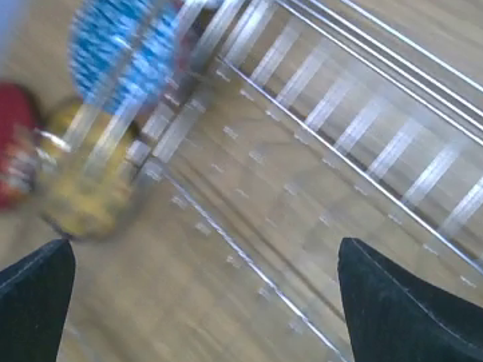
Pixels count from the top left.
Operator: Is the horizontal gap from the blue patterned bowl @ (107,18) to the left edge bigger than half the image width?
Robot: no
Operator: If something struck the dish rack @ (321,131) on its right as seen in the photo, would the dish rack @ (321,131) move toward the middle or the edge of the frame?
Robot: the middle
